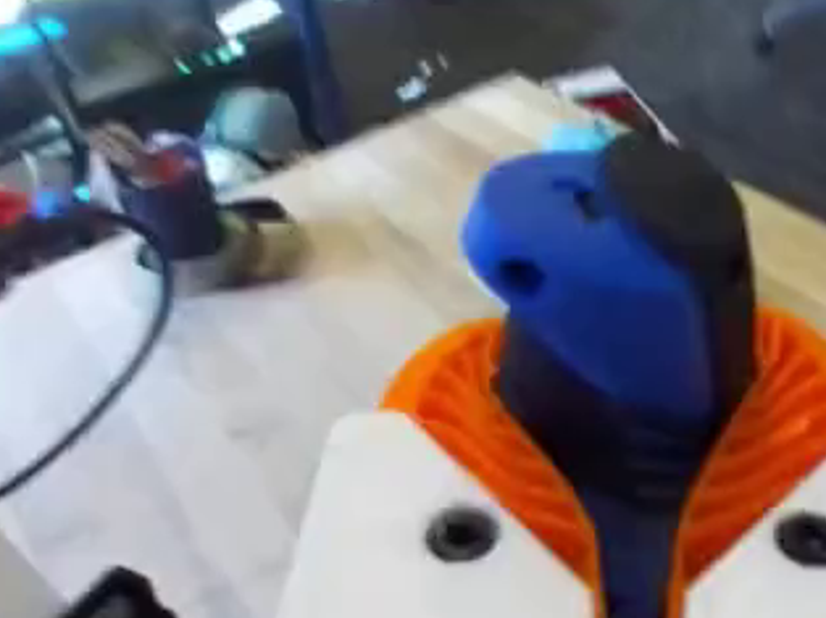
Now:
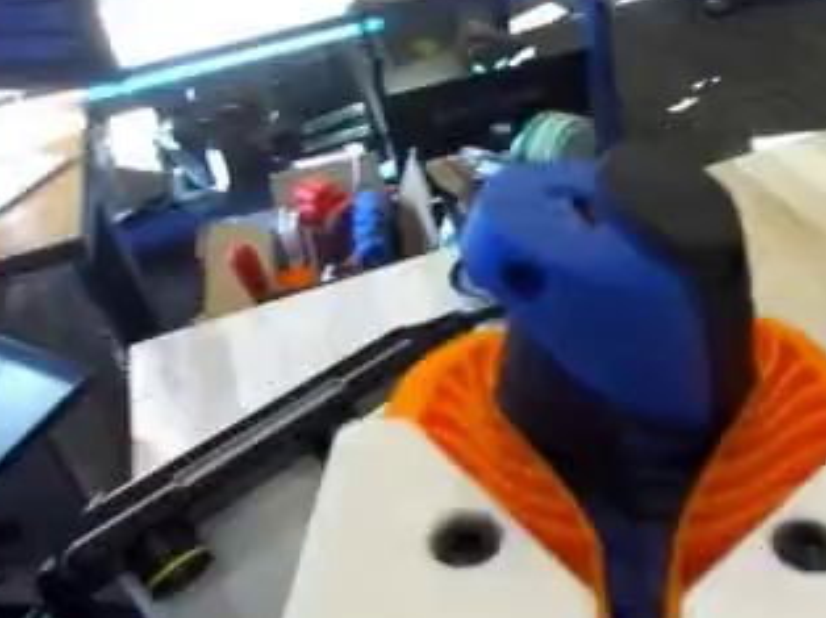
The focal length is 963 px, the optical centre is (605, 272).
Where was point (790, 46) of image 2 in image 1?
[512, 21]
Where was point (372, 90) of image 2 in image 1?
[63, 102]
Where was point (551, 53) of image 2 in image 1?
[262, 48]
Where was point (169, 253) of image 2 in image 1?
out of view
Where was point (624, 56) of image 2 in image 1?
[339, 44]
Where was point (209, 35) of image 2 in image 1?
out of view
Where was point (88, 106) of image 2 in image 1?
out of view
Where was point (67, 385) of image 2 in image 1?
out of view
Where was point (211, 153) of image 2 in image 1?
out of view
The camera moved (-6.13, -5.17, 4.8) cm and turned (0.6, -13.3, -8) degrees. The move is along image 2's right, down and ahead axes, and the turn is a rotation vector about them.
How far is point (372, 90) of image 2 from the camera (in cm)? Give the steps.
Match in image 1: (63, 102)
Lens distortion: small
Without the rotation = (63, 102) rotated by (-0.6, 13.3, 8) degrees = (352, 75)
Parallax in x = 352 − 372 = -20 px
Pixels from centre = 352 − 605 = -253 px
Depth = (focal length × move right − pixels from centre × move ahead) / parallax = (963 × (-6.13) − (-253) × 4.8) / (-20) = (-5903.19 − (-1214.4)) / (-20) = -4688.79 / (-20) = 234.4 cm
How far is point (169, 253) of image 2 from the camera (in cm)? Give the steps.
Match in image 1: out of view, so can't triangulate
Estimated depth ≈ 253.4 cm
